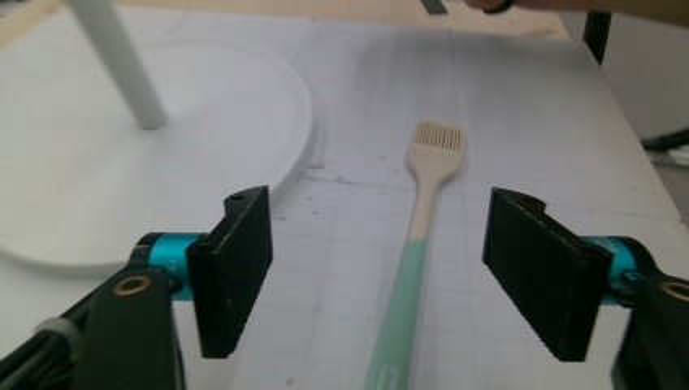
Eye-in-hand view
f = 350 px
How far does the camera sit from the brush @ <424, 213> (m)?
0.191
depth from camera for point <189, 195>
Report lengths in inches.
7.4
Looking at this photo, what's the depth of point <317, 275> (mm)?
173
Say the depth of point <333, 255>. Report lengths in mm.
180
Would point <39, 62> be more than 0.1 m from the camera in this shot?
Yes
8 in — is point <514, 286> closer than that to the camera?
Yes
